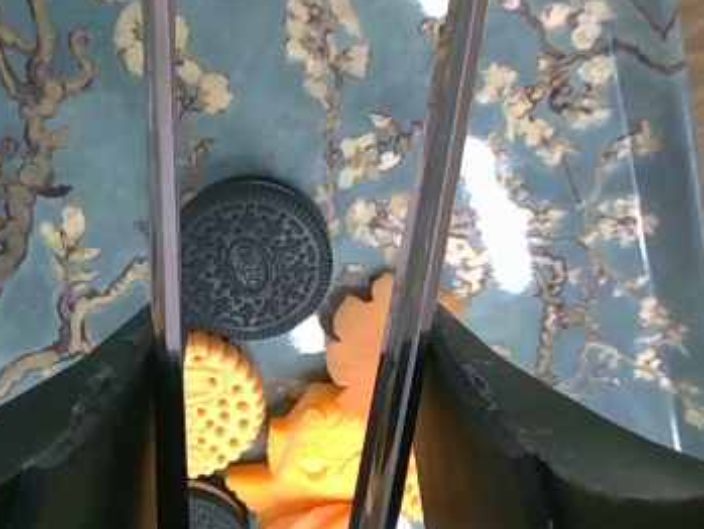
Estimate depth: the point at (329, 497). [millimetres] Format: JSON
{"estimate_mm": 241}
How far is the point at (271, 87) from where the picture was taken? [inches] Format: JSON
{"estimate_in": 8.1}
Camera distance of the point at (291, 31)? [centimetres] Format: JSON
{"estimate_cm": 20.1}
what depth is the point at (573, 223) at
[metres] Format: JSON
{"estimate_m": 0.236}
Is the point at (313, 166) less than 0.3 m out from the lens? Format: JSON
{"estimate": true}
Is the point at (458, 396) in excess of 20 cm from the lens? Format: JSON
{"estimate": false}
